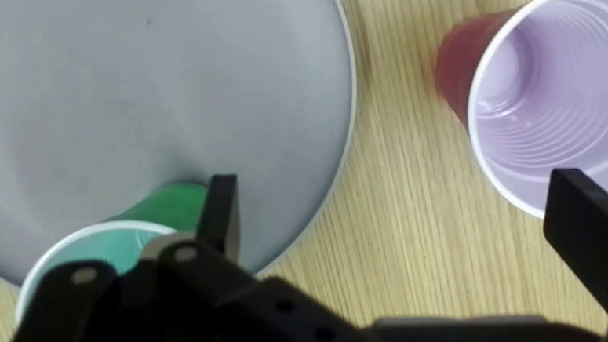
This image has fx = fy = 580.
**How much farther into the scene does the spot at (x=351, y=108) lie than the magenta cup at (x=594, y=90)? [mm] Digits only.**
45

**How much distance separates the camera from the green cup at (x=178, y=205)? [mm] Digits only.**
284

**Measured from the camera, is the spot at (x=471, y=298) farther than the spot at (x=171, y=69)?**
yes

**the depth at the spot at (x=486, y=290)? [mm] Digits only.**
362

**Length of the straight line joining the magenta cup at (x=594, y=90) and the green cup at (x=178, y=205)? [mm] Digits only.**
203

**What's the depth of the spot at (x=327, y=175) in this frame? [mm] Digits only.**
332

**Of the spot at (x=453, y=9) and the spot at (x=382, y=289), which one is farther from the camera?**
spot at (x=382, y=289)

